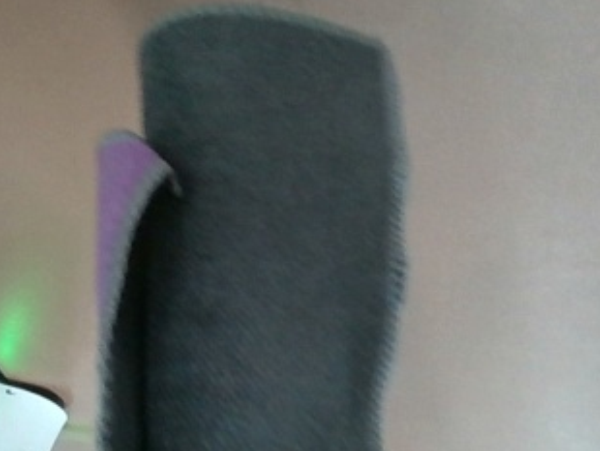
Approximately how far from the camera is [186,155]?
9.06 inches

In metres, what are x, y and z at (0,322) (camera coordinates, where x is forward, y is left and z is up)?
(0.737, 0.309, -0.100)

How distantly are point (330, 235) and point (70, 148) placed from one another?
1.020ft

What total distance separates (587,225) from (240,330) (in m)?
0.375

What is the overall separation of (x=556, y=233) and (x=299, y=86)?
335 millimetres

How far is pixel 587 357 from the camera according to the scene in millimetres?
678

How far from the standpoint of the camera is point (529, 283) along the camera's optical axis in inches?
23.24

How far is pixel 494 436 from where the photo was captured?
0.849m

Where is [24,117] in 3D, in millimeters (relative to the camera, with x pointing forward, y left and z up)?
(473, 180, 72)

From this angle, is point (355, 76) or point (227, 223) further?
point (355, 76)

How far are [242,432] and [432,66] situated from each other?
0.274m

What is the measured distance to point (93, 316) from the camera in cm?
70.3

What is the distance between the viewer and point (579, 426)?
2.640ft

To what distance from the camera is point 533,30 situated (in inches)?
15.67

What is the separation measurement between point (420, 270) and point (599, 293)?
0.130m

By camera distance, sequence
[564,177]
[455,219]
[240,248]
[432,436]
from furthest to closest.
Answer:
[432,436], [455,219], [564,177], [240,248]

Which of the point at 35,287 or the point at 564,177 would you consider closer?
the point at 564,177

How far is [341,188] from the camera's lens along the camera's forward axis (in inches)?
9.66

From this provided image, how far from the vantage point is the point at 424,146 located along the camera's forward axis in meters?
0.472

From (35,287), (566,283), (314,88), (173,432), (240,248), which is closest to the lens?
(173,432)

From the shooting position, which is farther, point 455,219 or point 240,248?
point 455,219

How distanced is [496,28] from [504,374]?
0.407m

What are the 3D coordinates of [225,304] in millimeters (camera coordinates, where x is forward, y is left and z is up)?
(214, 22, -23)
